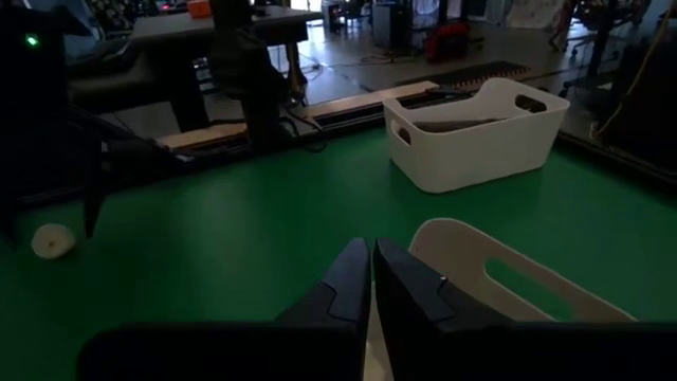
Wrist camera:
The photo places the spot at pixel <485, 15> at a depth of 189.7 inches.
Of the spot at pixel <125, 241> and the spot at pixel <286, 119>, the more remote from the camera is the spot at pixel <286, 119>.
The distance from the camera to the spot at pixel <127, 180> is 18.9 inches.
From the spot at pixel <419, 26> to the spot at pixel <8, 245> it is 182.7 inches.
In the depth comparison of the spot at pixel <8, 245> and the spot at pixel <419, 26>, the closer one is the spot at pixel <8, 245>.
